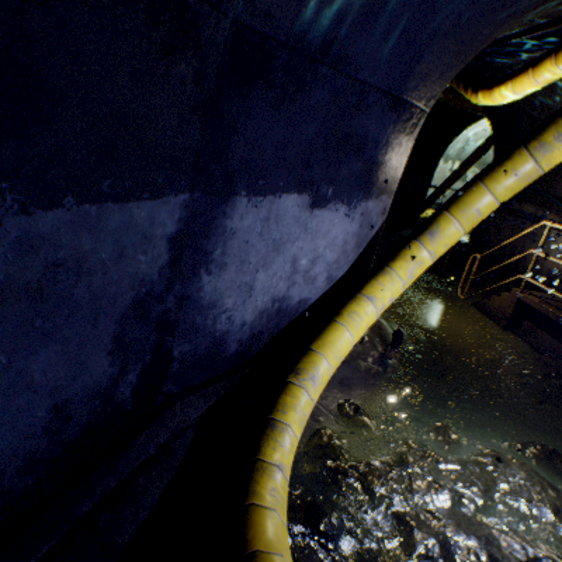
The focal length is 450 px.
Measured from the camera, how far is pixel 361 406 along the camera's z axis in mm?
4869

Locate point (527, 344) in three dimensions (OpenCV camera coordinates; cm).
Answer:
(430, 116, 794)

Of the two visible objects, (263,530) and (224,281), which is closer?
(263,530)

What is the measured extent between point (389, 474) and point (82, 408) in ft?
8.64

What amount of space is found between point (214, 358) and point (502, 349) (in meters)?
6.39

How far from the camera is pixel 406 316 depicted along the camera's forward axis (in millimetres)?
8477

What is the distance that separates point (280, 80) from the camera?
10.5ft

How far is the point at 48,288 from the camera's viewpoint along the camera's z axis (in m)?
1.96

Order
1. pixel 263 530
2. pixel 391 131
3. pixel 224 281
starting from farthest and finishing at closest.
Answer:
pixel 391 131, pixel 224 281, pixel 263 530

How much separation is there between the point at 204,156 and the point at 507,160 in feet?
11.2

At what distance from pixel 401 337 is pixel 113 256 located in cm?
459

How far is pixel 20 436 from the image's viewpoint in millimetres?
2000

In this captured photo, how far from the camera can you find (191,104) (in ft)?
8.58

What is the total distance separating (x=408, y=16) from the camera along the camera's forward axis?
385 centimetres

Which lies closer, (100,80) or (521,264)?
(100,80)

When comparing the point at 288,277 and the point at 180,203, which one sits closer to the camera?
the point at 180,203

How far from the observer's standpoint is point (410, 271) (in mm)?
4956

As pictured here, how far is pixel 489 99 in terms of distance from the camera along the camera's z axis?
27.8 ft

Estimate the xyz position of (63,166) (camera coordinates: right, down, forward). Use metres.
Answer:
(-0.89, -0.45, 1.87)

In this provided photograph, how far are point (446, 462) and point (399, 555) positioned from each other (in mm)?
1302

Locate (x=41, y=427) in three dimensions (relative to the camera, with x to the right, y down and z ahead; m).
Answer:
(-1.20, 0.74, 2.12)

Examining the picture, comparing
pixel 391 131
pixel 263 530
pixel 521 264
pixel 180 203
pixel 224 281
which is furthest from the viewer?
pixel 521 264

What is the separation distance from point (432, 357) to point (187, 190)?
5.16 meters
